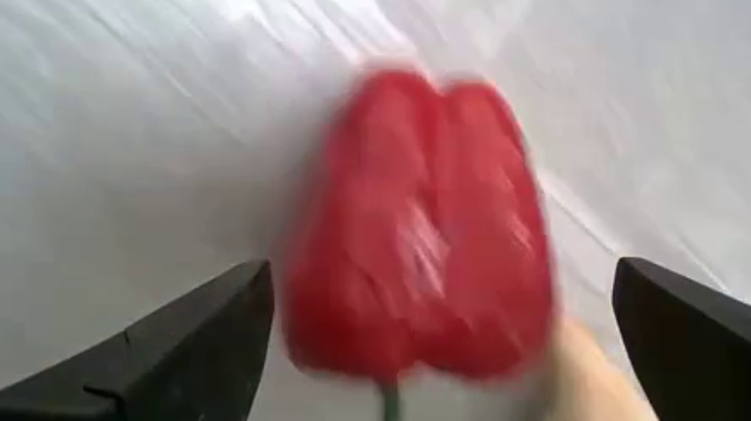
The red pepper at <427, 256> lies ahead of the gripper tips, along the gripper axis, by 1.1 centimeters.
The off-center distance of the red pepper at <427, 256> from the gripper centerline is 0.3 centimeters to the left.
